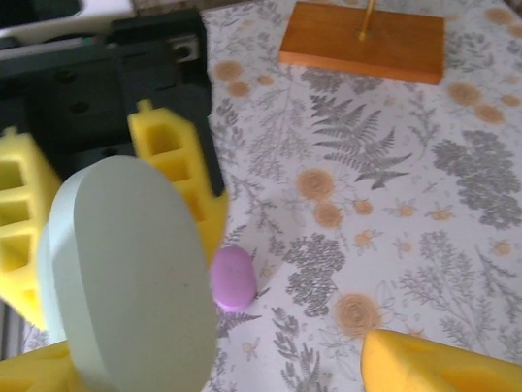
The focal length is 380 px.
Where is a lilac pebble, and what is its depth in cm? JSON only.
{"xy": [233, 277], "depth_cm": 34.6}
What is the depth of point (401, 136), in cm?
44.8
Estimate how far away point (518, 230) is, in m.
0.378
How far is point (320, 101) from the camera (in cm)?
48.4
